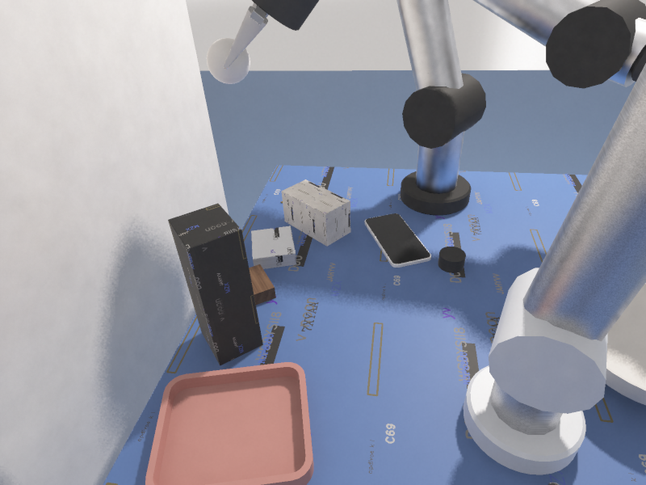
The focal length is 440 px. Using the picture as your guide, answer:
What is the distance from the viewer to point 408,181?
938mm

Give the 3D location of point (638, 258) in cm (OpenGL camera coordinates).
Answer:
(22.9, -1.1, -32.3)

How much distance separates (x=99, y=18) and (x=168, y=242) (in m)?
0.418

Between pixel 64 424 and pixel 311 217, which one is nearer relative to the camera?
pixel 64 424

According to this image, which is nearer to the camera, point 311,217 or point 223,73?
point 223,73

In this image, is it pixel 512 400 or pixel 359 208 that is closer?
pixel 512 400

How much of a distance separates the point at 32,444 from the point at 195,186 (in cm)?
59.5

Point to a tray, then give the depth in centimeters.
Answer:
[234,428], 53.0 centimeters

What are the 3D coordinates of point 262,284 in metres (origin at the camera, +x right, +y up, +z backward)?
(-0.098, -0.068, -0.710)

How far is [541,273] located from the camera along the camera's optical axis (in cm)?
39.3

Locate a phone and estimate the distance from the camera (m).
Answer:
[397, 240], 0.814 m

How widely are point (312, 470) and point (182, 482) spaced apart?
0.142 metres

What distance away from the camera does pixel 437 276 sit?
74.0 centimetres

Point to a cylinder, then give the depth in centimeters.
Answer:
[451,259], 73.7 centimeters

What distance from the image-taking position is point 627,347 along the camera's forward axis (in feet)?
1.969

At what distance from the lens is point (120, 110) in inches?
28.94

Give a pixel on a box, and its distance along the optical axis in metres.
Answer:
(316, 212), 0.797 metres

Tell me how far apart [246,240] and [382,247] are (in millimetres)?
259

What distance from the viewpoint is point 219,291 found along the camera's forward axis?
54.6 cm

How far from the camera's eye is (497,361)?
0.417 metres

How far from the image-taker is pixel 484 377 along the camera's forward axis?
1.757 ft
